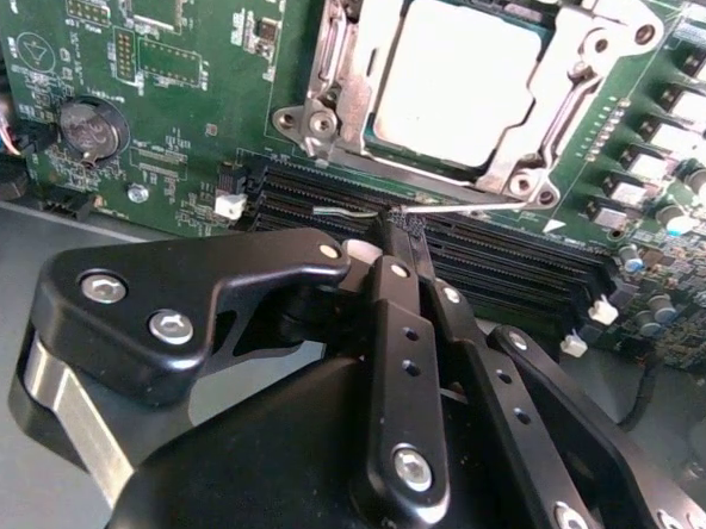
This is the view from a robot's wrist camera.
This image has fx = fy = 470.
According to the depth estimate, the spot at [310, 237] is 4.5 inches from the camera.
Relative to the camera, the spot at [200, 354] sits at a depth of 2.8 inches.
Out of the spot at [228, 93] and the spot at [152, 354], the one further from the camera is the spot at [228, 93].
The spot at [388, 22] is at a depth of 5.1 inches.
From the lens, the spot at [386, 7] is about 5.0 inches away.
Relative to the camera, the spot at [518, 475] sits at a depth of 2.8 inches.
